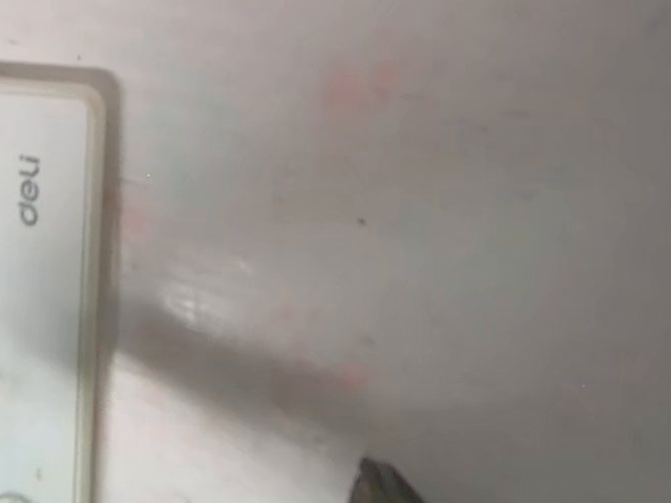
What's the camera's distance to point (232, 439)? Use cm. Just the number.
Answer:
11.4
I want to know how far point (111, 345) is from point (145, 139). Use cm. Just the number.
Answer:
3.4
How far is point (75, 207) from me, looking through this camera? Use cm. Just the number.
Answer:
10.6
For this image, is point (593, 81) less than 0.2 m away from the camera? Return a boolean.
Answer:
true
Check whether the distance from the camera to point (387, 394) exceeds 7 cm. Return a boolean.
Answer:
true
